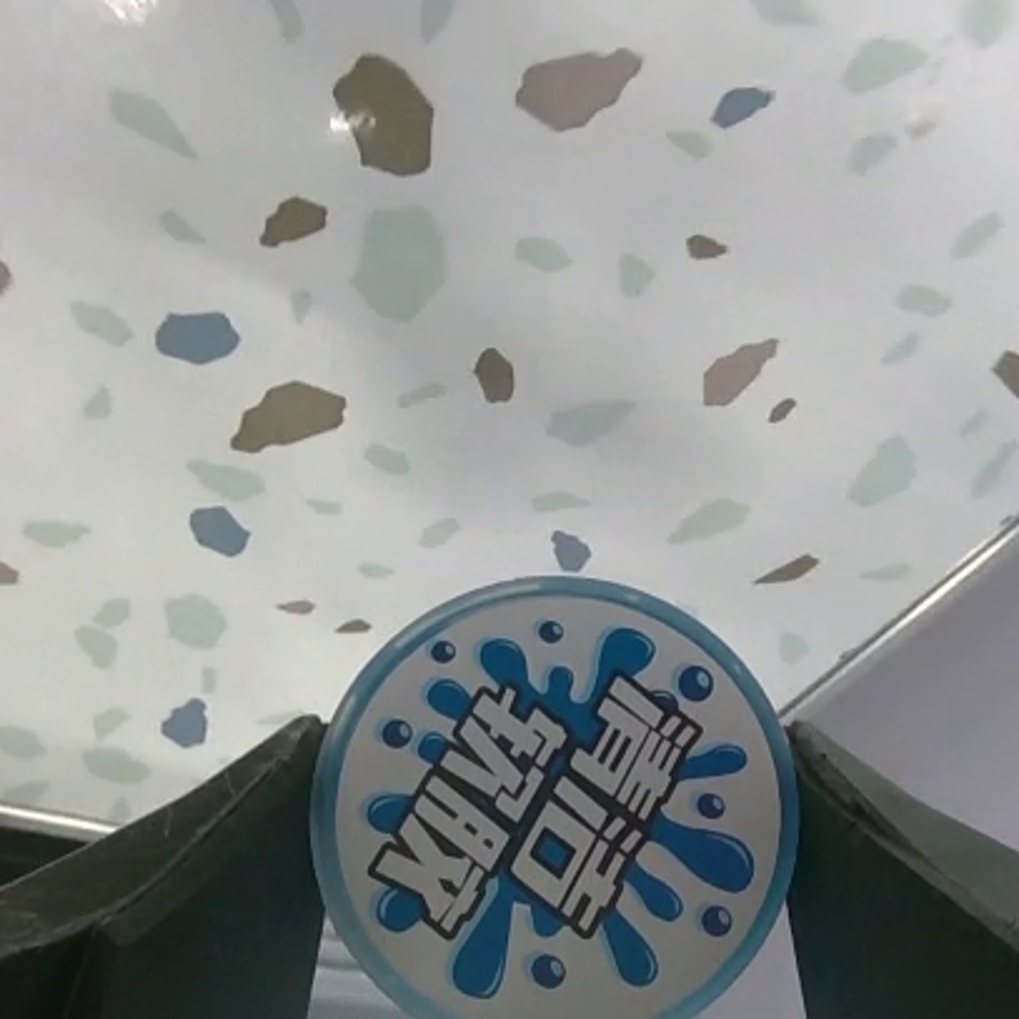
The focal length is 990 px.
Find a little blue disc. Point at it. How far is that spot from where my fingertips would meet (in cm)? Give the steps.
Where the fingertips would meet: at (556, 732), depth ≈ 14.9 cm
Little blue disc: at (554, 784), depth ≈ 12.2 cm
Forward = object depth - fingertip depth = 12.2 - 14.9 = -2.7 cm
Right of the fingertips ≈ 0.0 cm
Down from the fingertips ≈ 0.3 cm
Distance = sqrt(forward^2 + right^2 + down^2) = sqrt((-2.7)^2 + 0.0^2 + 0.3^2) = 2.7 cm
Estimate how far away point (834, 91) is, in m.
0.184
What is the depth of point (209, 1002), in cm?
8.9
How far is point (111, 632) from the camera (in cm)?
24.8
